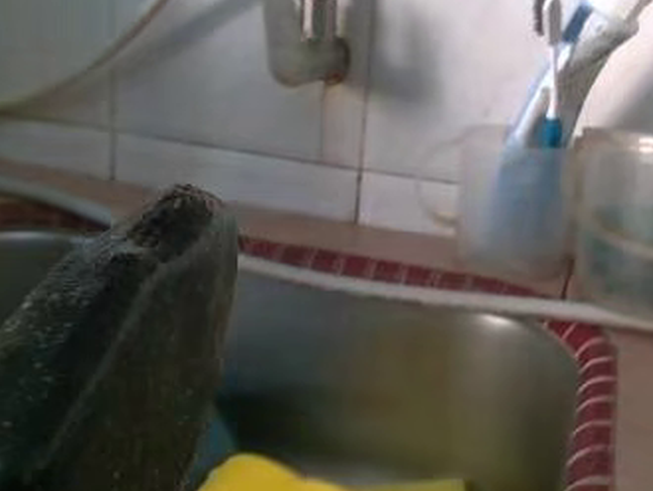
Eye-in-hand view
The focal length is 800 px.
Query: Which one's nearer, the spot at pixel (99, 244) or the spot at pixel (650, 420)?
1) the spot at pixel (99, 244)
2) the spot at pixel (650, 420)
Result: 1) the spot at pixel (99, 244)
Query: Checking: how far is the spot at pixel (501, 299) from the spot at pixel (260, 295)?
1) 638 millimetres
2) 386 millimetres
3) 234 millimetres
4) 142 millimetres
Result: 4) 142 millimetres
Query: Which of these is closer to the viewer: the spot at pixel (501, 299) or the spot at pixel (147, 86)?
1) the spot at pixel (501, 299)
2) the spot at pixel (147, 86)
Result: 1) the spot at pixel (501, 299)
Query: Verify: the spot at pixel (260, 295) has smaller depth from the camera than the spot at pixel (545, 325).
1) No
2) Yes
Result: 1) No
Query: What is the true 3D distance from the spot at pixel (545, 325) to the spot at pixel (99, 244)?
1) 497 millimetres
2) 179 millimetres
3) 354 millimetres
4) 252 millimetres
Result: 3) 354 millimetres
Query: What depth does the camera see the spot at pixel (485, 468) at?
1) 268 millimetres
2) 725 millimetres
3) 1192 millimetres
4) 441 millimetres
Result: 4) 441 millimetres
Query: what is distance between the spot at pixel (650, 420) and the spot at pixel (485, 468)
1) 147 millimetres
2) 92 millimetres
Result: 1) 147 millimetres
